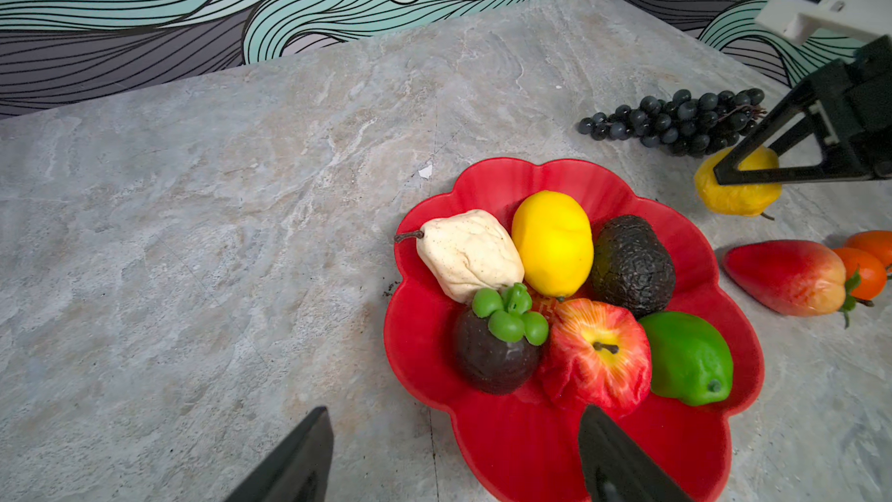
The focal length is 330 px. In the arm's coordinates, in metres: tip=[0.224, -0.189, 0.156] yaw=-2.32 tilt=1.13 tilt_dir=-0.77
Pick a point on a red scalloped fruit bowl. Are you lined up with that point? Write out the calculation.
Red scalloped fruit bowl: at (526, 447)
Where the gripper would land, going straight down: (445, 469)
Error right in the picture ≈ 0.048 m
Error up in the picture ≈ 0.008 m
Picture right, in the arm's axes = (cos(yaw), sin(yaw)) = (cos(-2.32), sin(-2.32)) = (-0.681, -0.732)
Picture up, in the arm's axes = (-sin(yaw), cos(yaw)) = (0.732, -0.681)
Move = error right · picture right + error up · picture up = 0.048 · (-0.681, -0.732) + 0.008 · (0.732, -0.681) = (-0.027, -0.041) m
Goal = tip + move = (0.224, -0.189) + (-0.027, -0.041) = (0.197, -0.230) m
Length of the move = √((-0.027)² + (-0.041)²) = 0.049 m
Lined up (within 0.02 m)? 0.049 ≥ 0.02, so no
